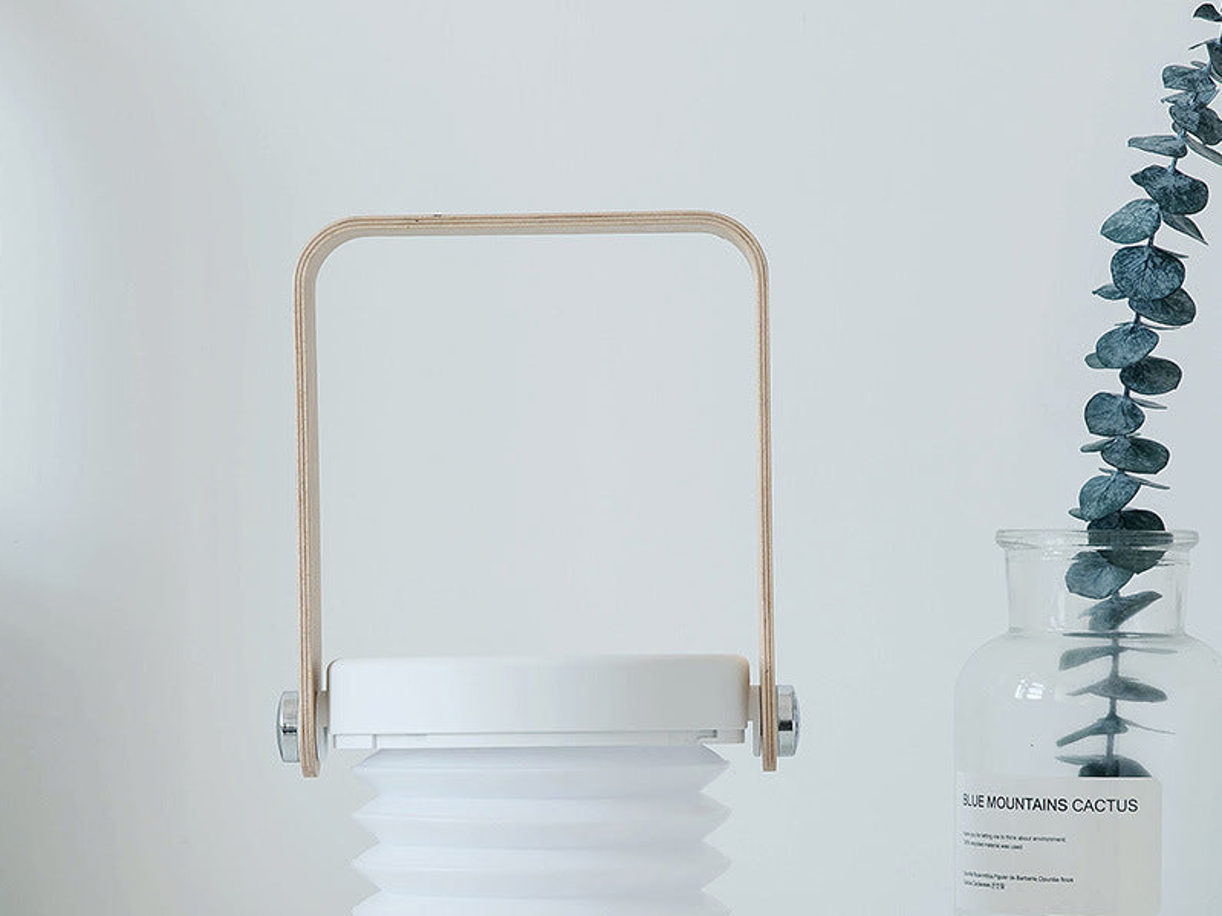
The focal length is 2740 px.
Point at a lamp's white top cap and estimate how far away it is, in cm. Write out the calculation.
Position in the image: (534, 701)
Edge pixels: (323, 704), (745, 698)
Span in the image = sqrt((745 - 323)**2 + (704 - 698)**2) = 422 px
True span ~ 10.7 cm
Distance = focal length * true span / span in the image = 2740 * 10.7 / 422 = 69.5 cm
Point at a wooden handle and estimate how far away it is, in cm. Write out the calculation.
Position in the image: (487, 228)
Edge pixels: (299, 517), (767, 269)
Span in the image = sqrt((767 - 299)**2 + (517 - 269)**2) = 530 px
True span ~ 14.3 cm
Distance = focal length * true span / span in the image = 2740 * 14.3 / 530 = 73.9 cm
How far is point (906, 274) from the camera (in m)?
0.901
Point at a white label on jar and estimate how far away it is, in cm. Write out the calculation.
Position in the image: (1057, 846)
Edge pixels: (955, 840), (1160, 851)
Span in the image = sqrt((1160 - 955)**2 + (851 - 840)**2) = 205 px
True span ~ 5.7 cm
Distance = focal length * true span / span in the image = 2740 * 5.7 / 205 = 76.2 cm
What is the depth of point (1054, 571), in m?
0.793
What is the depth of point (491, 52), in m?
0.900
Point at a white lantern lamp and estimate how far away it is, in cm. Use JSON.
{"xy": [531, 838], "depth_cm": 70.8}
